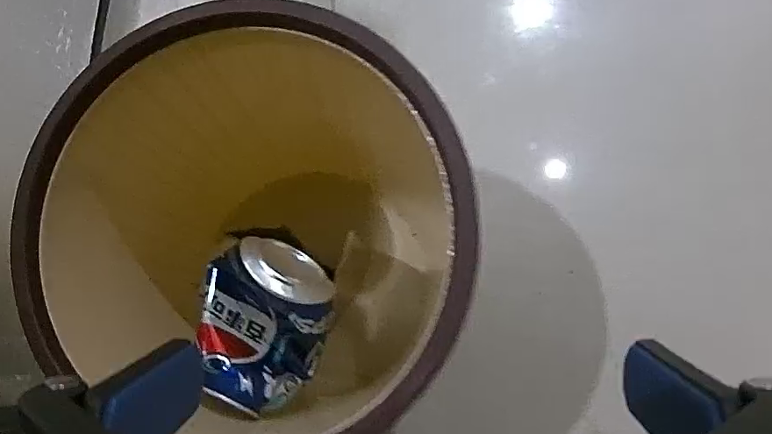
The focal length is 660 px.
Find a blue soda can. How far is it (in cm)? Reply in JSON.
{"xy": [267, 331], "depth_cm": 40.0}
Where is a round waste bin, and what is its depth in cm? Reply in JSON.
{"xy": [67, 137], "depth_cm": 32.4}
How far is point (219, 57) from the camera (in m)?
0.358
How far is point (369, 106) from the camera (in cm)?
37.7
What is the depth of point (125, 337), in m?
0.371
